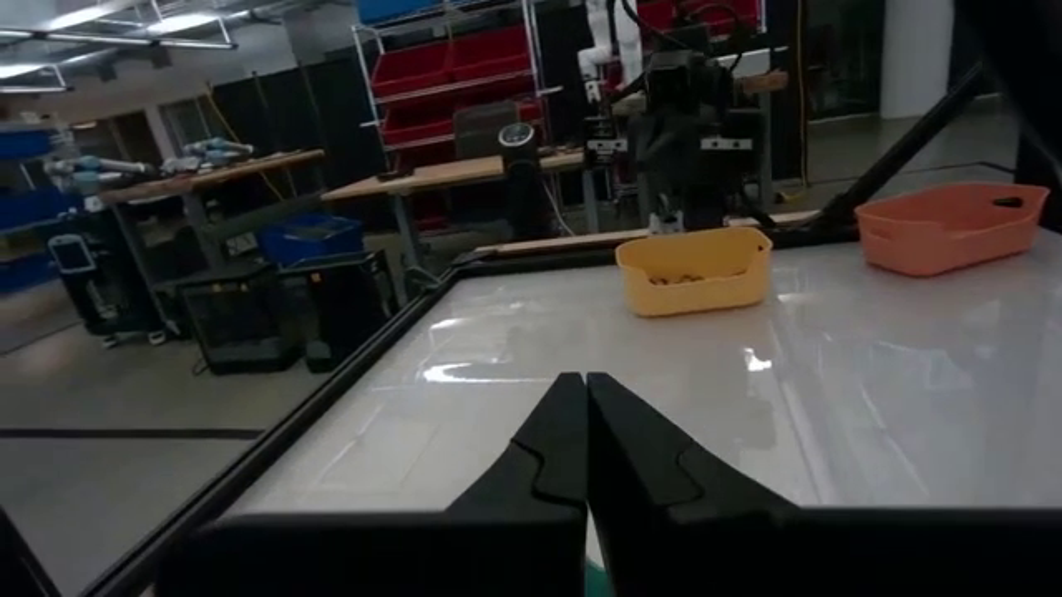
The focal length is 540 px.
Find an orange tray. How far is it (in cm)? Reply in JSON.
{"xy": [941, 229], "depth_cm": 50.7}
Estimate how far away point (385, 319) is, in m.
2.606
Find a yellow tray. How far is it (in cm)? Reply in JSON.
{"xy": [702, 256], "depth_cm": 60.8}
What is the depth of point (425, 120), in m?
3.919
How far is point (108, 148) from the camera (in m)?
4.499
